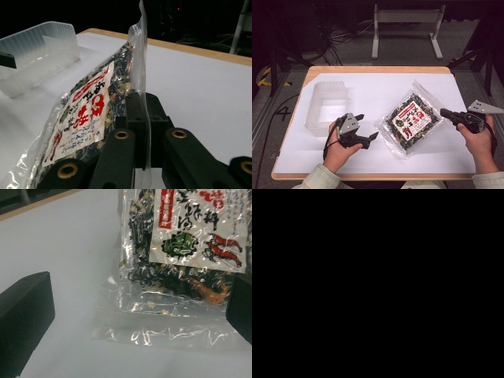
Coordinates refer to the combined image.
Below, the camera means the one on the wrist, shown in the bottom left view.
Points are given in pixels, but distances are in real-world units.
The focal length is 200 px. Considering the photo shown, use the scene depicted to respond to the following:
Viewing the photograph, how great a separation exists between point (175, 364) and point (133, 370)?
1.44 inches

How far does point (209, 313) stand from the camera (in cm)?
21.1

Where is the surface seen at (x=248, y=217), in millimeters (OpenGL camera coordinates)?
(127, 68, -207)

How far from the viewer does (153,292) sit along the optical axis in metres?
0.23

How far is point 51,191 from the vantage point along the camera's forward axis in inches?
90.75

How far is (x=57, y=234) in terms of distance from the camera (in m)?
0.34

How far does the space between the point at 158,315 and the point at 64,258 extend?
6.30 inches

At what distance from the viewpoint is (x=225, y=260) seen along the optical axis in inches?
7.85

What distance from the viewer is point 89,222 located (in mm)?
370

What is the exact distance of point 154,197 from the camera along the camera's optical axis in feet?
0.68

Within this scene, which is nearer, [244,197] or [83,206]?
[244,197]

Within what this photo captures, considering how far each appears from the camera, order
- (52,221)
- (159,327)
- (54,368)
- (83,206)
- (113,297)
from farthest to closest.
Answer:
(83,206) > (52,221) > (113,297) > (159,327) > (54,368)

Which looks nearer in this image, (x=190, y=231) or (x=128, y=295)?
(x=190, y=231)

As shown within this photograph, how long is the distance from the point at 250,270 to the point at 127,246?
0.13 metres

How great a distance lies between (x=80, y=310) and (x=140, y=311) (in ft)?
0.21

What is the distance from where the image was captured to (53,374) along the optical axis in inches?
6.56

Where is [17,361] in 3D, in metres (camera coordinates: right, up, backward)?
(-0.036, -0.026, -0.066)
